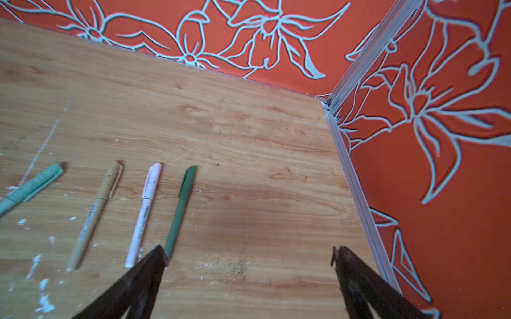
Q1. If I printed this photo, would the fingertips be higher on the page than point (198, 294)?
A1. Yes.

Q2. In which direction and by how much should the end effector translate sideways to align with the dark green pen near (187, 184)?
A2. Left: 3.8 inches.

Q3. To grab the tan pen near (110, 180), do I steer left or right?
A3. Left.

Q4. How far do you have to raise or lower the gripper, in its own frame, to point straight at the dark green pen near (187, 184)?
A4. Down: 3.3 inches.

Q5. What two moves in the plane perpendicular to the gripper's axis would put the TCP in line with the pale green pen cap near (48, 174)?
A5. Left: 10.8 inches, then down: 1.9 inches.

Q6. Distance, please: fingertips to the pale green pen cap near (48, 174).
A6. 12.5 inches.

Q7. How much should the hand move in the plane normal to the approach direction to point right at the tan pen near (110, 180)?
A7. Left: 8.0 inches, then down: 2.5 inches.

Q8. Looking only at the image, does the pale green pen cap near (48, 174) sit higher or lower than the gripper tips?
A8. Higher.

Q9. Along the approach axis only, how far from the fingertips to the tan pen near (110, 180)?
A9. 6.4 inches.

